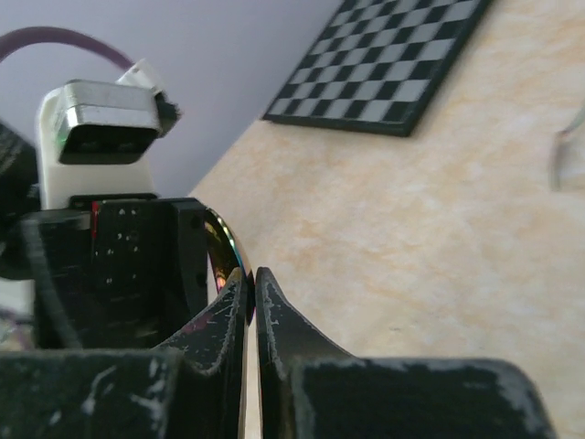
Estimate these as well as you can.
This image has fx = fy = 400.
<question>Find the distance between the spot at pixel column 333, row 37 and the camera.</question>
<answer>Estimated at 732 mm.</answer>
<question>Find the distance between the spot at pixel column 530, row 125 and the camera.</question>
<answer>Estimated at 433 mm.</answer>
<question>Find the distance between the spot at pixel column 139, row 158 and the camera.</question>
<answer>Estimated at 208 mm.</answer>
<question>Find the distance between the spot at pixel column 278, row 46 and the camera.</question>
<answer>Estimated at 790 mm.</answer>
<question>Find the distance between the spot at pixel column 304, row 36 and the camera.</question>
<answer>Estimated at 808 mm.</answer>
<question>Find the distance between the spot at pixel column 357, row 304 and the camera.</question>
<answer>Estimated at 438 mm.</answer>
